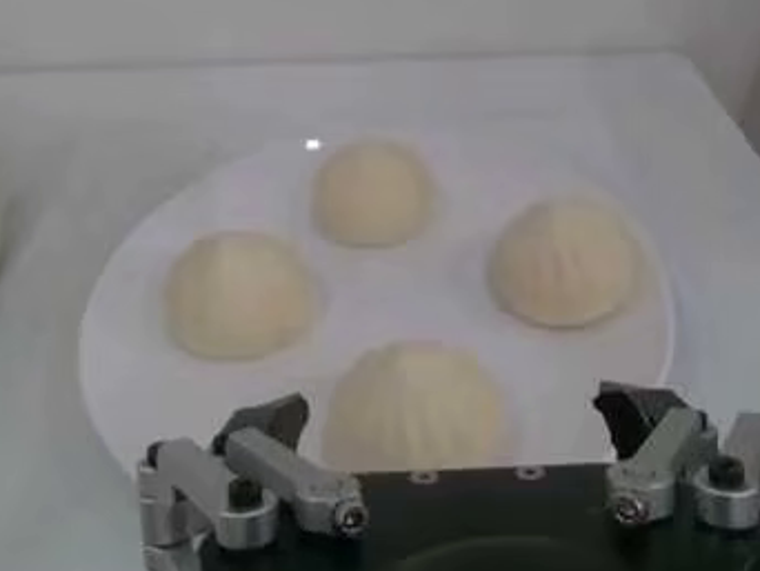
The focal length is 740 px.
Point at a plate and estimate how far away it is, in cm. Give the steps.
Pixel: (410, 292)
Endpoints: (87, 308), (669, 293)
Span in pixels = √((669 - 87)² + (308 - 293)²) = 582 px
True span ≈ 31.6 cm
Depth = focal length · true span / span in pixels = 740 · 31.6 / 582 = 40.2 cm
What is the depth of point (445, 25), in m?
0.658
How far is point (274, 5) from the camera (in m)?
0.652
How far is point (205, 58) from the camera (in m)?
0.691
